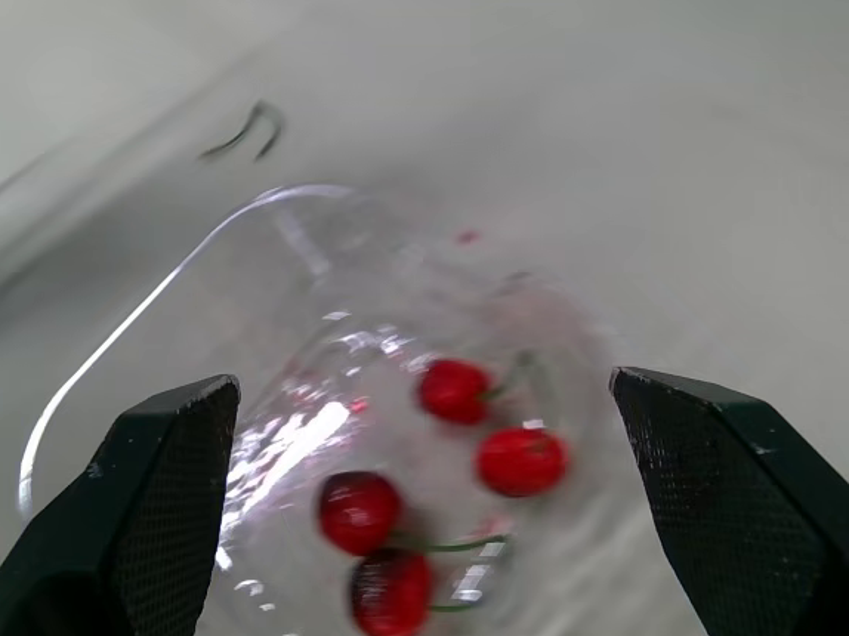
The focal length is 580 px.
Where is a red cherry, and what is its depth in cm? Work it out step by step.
Pixel: (361, 506)
Edges: (338, 546), (375, 473)
Size in pixels = √((375 − 338)² + (546 − 473)²) = 82 px
Actual size ≈ 2.8 cm
Depth = focal length × actual size ÷ size in pixels = 580 × 2.8 ÷ 82 = 19.8 cm
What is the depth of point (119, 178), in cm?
36.4
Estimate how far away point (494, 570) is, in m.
0.203
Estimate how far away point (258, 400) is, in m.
0.261
